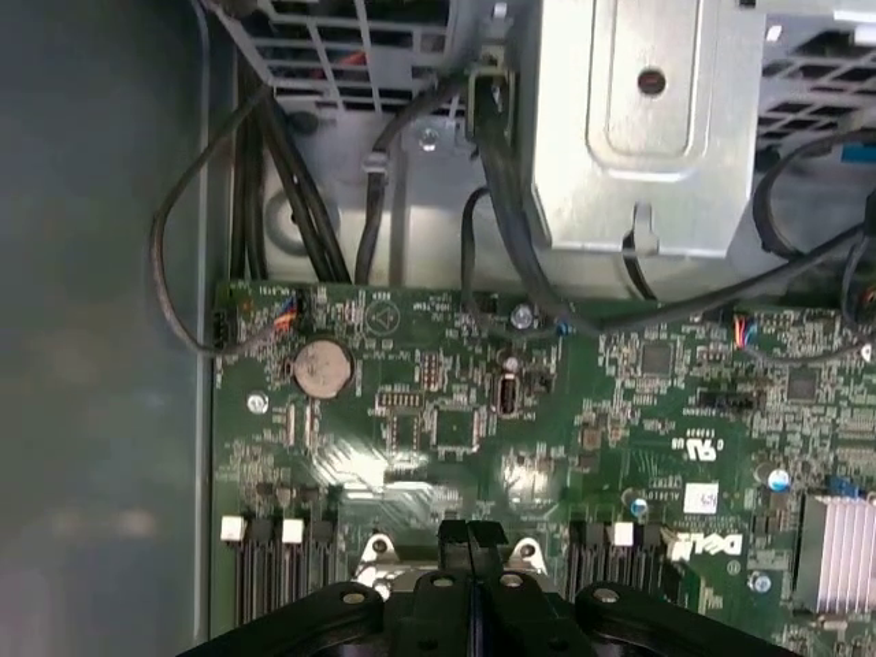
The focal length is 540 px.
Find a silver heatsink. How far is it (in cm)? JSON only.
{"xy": [838, 546], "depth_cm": 20.4}
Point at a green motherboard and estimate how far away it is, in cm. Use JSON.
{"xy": [664, 461], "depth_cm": 20.8}
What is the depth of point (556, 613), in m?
0.098
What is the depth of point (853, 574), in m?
0.206
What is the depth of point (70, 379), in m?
0.119
